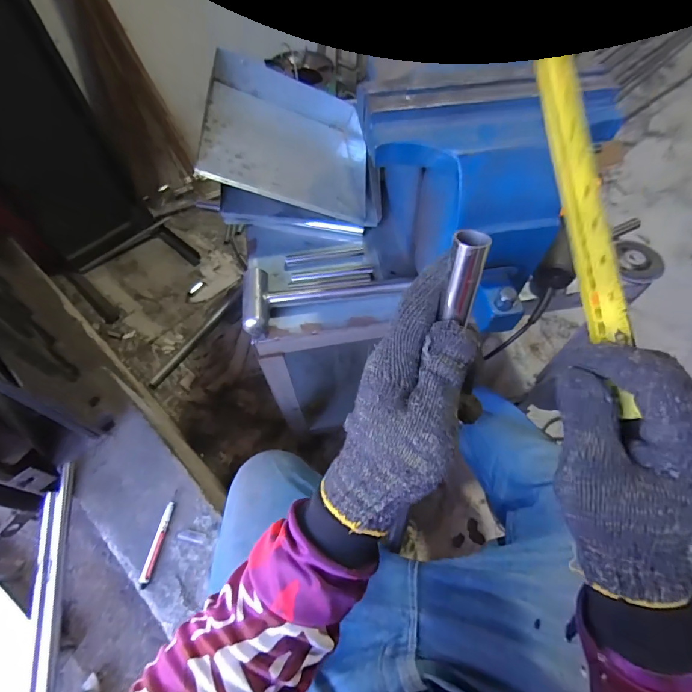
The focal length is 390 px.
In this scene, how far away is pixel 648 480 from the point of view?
0.660 feet

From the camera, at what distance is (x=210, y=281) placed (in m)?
1.272

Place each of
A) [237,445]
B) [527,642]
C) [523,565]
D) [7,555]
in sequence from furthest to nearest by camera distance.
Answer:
[237,445]
[7,555]
[523,565]
[527,642]

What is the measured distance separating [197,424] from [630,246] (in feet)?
3.395

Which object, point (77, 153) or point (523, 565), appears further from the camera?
point (77, 153)

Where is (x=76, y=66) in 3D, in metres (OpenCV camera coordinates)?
(-0.759, -0.786, 1.092)

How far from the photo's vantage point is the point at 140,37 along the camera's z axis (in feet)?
3.811

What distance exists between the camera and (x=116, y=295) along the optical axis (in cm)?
124.1

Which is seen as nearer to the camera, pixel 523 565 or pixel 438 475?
pixel 438 475

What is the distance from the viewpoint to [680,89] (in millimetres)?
1779

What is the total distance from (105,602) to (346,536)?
24.35 inches

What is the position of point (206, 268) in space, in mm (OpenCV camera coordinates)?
(-465, -257, 1292)

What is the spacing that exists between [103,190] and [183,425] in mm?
810

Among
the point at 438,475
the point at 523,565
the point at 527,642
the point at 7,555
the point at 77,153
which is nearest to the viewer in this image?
the point at 438,475

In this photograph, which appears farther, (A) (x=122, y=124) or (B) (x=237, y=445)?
(A) (x=122, y=124)

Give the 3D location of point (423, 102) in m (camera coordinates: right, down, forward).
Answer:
(0.075, -0.238, 0.379)

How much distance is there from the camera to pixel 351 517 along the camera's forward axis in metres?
0.233

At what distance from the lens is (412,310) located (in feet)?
0.745

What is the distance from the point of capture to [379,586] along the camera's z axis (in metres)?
0.431

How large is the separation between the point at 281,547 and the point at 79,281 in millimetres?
1349

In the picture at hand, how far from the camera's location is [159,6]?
111.8cm

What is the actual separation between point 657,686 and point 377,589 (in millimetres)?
268

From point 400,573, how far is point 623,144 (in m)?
1.954
